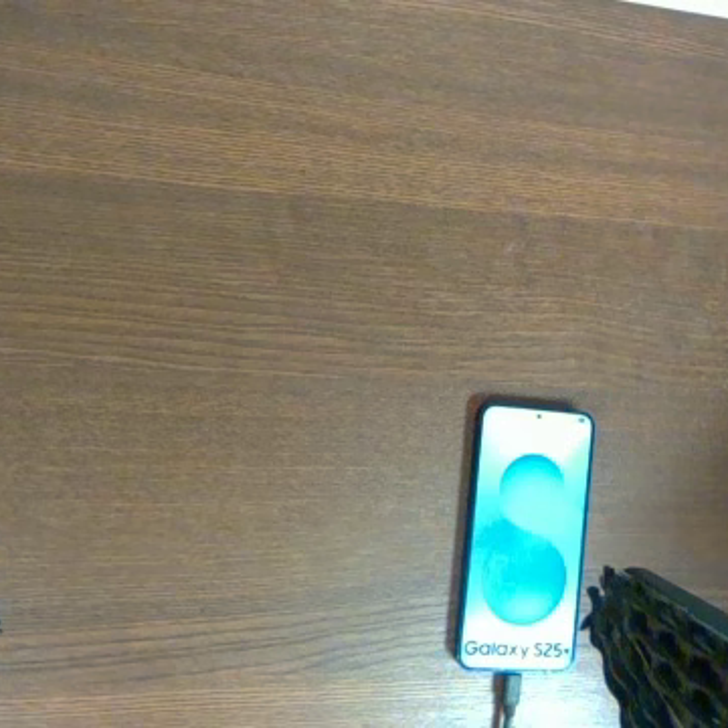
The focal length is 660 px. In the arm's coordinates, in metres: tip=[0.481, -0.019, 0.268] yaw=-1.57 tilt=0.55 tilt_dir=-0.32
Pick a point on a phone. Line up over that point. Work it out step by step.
Phone: at (532, 458)
Going straight down, the gripper lands at: (207, 456)
Offset right in the image ≈ 0.194 m
Offset up in the image ≈ -0.002 m
Image right, in the arm's axes = (cos(yaw), sin(yaw)) = (cos(-1.57), sin(-1.57)) = (0.001, -1.000)
Image up, in the arm's axes = (-sin(yaw), cos(yaw)) = (1.000, 0.001)
Move = offset right × image right + offset up × image up = 0.194 × (0.001, -1.000) + (-0.002) × (1.000, 0.001) = (-0.002, -0.194) m
Target = tip + move = (0.481, -0.019) + (-0.002, -0.194) = (0.479, -0.213) m
Length of the move = √((-0.002)² + (-0.194)²) = 0.194 m
Already lined up (within 0.02 m)? 0.194 ≥ 0.02, so no
